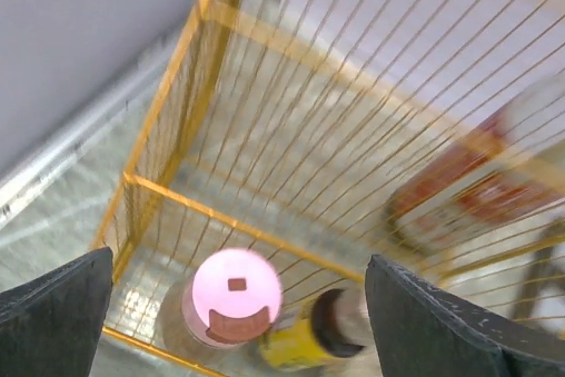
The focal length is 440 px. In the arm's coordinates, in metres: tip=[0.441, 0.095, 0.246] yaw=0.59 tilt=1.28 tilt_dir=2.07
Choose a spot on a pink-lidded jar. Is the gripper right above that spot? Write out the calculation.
Pink-lidded jar: pixel (233, 296)
Where the gripper would land: (202, 299)
Error right in the image ~ 0.016 m
Error up in the image ~ 0.002 m
Image right, in the arm's axes = (cos(yaw), sin(yaw)) = (cos(0.59), sin(0.59)) = (0.831, 0.556)
Image up, in the arm's axes = (-sin(yaw), cos(yaw)) = (-0.556, 0.831)
Move = error right * image right + error up * image up = 0.016 * (0.831, 0.556) + 0.002 * (-0.556, 0.831) = (0.012, 0.011) m
New position = tip + move = (0.441, 0.095) + (0.012, 0.011) = (0.453, 0.106) m
Distance to move = sqrt(0.012**2 + 0.011**2) = 0.016 m
Lined up (within 0.02 m)? 0.016 < 0.02, so yes
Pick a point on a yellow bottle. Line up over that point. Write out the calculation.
Yellow bottle: pixel (307, 344)
Where the gripper would land: (202, 299)
Error right in the image ~ 0.061 m
Error up in the image ~ -0.018 m
Image right, in the arm's axes = (cos(yaw), sin(yaw)) = (cos(0.59), sin(0.59)) = (0.831, 0.556)
Image up, in the arm's axes = (-sin(yaw), cos(yaw)) = (-0.556, 0.831)
Move = error right * image right + error up * image up = 0.061 * (0.831, 0.556) + (-0.018) * (-0.556, 0.831) = (0.061, 0.019) m
New position = tip + move = (0.441, 0.095) + (0.061, 0.019) = (0.502, 0.114) m
Distance to move = sqrt(0.061**2 + 0.019**2) = 0.064 m
Lined up before moving (within 0.02 m)? 0.064 >= 0.02, so no
